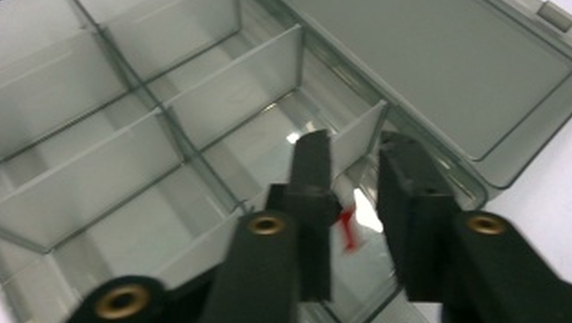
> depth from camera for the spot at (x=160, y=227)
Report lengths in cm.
16.4 cm.
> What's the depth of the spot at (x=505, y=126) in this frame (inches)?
7.0 in.
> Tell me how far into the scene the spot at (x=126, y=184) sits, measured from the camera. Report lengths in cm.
16.0 cm.
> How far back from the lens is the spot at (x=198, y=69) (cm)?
19.9 cm.
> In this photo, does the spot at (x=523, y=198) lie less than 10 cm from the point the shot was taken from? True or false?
False.
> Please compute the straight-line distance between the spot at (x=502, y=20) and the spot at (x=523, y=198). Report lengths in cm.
10.7 cm.
